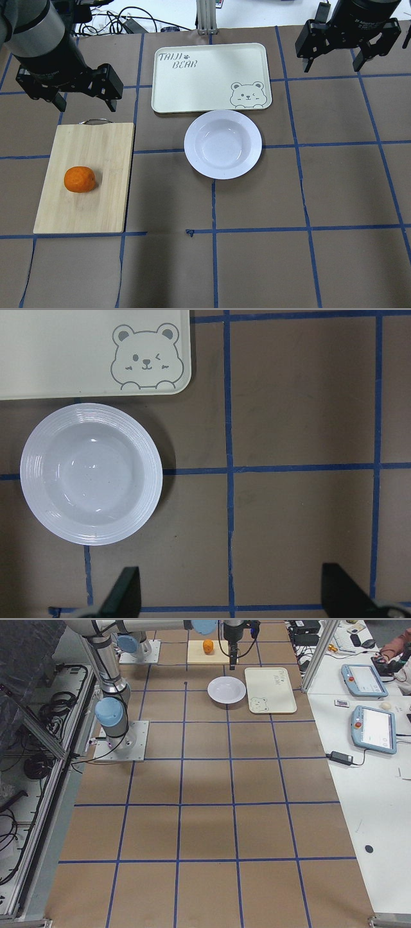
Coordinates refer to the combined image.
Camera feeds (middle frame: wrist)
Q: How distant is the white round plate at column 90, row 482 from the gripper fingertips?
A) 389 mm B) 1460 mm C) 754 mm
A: A) 389 mm
